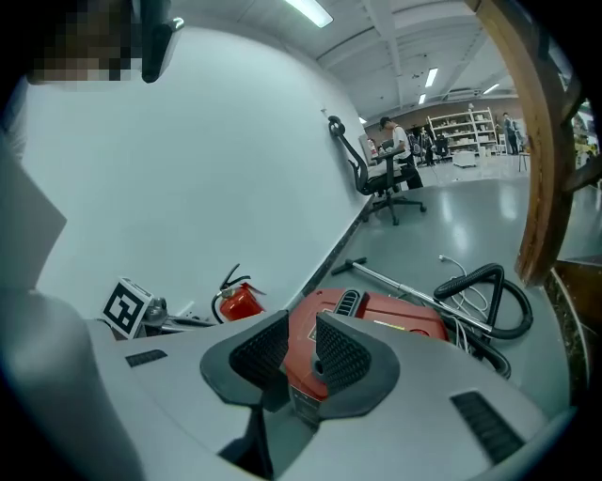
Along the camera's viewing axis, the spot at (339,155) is 1.3 m out.
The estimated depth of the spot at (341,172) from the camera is 1.3 m.
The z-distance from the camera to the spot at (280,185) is 0.8 m.
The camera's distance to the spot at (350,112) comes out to 1.9 m.
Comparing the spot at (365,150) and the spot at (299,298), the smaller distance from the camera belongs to the spot at (299,298).
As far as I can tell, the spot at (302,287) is 0.8 m from the camera.
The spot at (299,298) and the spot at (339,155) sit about 1.4 m from each other.
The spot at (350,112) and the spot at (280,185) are 2.5 m apart.
